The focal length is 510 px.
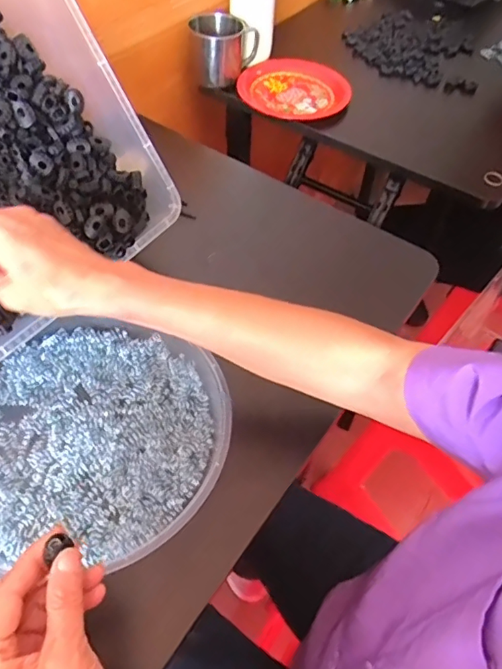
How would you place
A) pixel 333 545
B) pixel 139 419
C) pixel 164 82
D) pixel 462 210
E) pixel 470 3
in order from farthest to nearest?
pixel 470 3 → pixel 462 210 → pixel 164 82 → pixel 333 545 → pixel 139 419

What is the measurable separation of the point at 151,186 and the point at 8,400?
0.243 metres

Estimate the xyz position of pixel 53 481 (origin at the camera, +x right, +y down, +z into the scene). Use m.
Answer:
(-0.153, 0.114, 0.394)

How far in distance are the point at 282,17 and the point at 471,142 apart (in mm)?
509

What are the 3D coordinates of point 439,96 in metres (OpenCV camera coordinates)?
(0.309, -0.390, 0.834)

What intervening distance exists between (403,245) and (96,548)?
0.452m

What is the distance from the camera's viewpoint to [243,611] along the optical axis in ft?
3.278

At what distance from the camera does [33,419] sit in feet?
1.401

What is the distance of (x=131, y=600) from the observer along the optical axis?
0.406 meters

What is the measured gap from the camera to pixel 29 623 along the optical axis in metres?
0.290

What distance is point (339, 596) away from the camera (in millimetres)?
490

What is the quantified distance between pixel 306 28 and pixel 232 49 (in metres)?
0.360

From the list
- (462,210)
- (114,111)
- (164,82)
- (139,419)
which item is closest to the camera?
(139,419)

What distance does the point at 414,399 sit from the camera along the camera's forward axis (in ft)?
1.061

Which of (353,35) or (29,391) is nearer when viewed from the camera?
(29,391)

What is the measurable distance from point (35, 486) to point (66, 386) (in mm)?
90

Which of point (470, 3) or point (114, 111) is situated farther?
point (470, 3)

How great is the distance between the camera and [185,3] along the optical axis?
2.619 ft

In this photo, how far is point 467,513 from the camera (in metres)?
0.295

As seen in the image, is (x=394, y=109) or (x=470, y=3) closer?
(x=394, y=109)

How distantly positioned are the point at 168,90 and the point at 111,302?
56.4 centimetres

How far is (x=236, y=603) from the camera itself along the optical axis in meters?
1.014

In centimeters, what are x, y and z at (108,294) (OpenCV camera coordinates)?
(-9.6, -2.7, 34.3)
